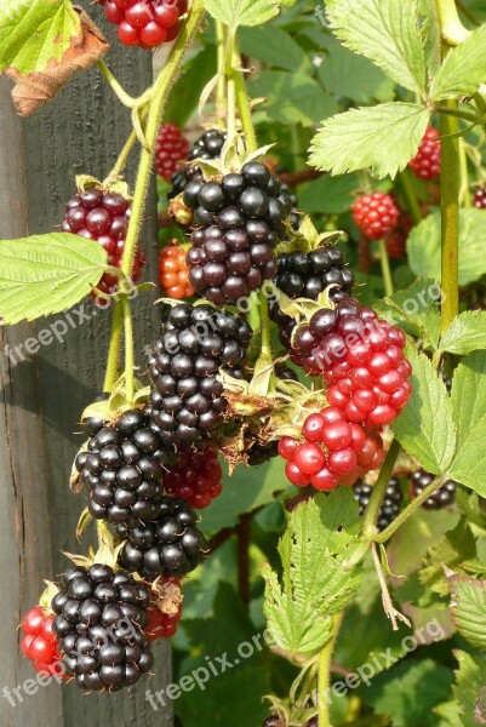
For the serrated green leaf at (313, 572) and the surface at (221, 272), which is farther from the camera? The more distant is the serrated green leaf at (313, 572).
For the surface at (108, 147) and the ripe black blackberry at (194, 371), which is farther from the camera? The more distant is the surface at (108, 147).
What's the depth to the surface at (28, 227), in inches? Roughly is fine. Approximately 12 inches.
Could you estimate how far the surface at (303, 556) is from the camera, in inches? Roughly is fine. Depth: 12 inches.
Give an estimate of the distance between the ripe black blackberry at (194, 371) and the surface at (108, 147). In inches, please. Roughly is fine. It comes to 3 inches.
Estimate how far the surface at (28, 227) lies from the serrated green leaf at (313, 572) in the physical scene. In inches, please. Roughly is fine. Somewhere around 4 inches.
